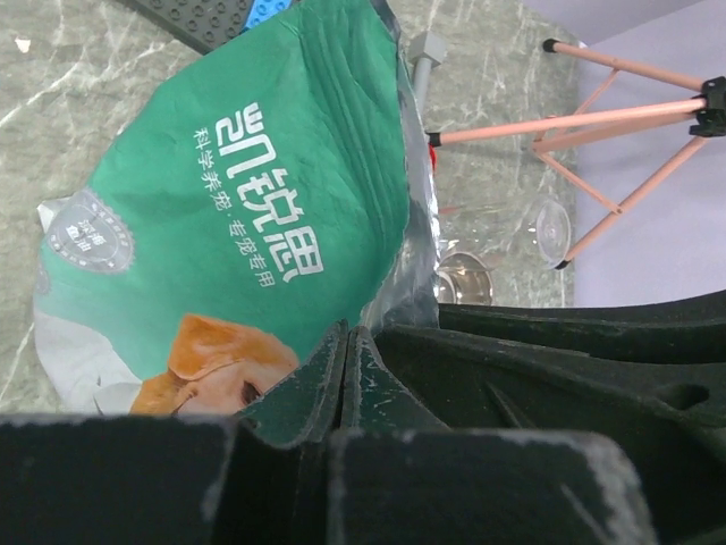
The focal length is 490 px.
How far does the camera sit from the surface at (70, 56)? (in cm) approximately 40.0 centimeters
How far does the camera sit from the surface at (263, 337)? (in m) approximately 0.174 meters
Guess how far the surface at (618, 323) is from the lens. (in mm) approximately 130 millimeters
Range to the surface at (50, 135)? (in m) approximately 0.392 meters
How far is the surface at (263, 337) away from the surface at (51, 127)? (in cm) approximately 33.5 centimeters
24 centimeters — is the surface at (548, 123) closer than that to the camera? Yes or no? no
